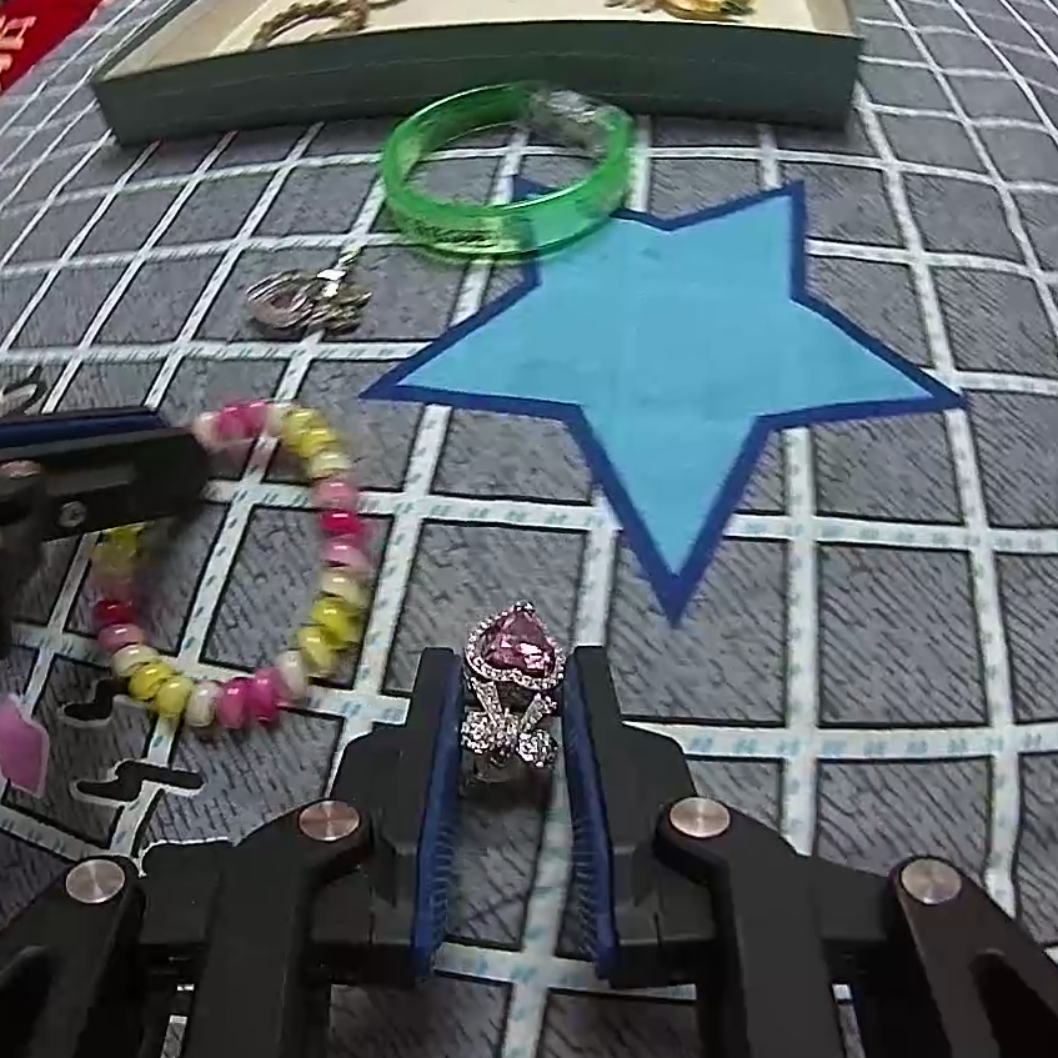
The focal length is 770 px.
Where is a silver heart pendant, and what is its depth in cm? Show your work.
Position in the image: (291, 305)
Endpoints: (255, 323), (358, 286)
Size in pixels = √((358 - 255)² + (323 - 286)²) = 109 px
True size ≈ 2.9 cm
Distance = focal length · true size / size in pixels = 770 · 2.9 / 109 = 20.5 cm
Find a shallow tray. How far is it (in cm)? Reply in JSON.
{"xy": [246, 90], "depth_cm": 24.5}
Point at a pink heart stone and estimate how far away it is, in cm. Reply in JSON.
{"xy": [514, 641], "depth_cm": 12.7}
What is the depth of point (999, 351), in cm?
16.0
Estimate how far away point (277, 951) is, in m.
0.056
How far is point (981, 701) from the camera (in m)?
0.117
